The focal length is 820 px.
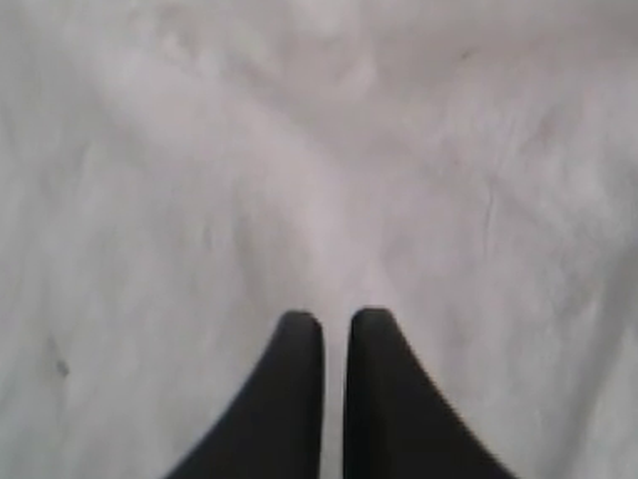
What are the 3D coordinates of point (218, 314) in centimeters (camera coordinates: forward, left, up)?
(24.5, 2.9, -2.1)

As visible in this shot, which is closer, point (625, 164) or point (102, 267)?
point (625, 164)

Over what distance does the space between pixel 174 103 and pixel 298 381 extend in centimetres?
17.1

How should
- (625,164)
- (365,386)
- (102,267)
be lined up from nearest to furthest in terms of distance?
(365,386) → (625,164) → (102,267)

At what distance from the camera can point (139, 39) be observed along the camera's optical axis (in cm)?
25.6

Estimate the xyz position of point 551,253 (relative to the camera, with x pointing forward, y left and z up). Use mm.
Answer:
(221, -62, -4)

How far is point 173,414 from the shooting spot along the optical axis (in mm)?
247

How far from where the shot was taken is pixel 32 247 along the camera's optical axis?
26.2 cm

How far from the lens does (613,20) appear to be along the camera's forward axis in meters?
0.22

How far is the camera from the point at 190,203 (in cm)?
24.9

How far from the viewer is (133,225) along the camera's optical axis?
0.25 metres

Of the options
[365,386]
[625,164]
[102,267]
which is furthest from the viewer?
[102,267]

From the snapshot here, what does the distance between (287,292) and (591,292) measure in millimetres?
83

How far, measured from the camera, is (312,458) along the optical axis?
83 mm

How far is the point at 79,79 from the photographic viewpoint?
0.855 ft

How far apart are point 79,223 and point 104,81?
1.77 inches

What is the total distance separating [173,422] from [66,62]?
116mm

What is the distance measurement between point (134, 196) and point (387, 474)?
0.19 m

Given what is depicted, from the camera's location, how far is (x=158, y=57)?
25.4cm

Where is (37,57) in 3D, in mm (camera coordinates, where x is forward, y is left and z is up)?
(265, 91, 59)

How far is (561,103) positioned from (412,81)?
0.04 meters

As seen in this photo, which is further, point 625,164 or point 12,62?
point 12,62
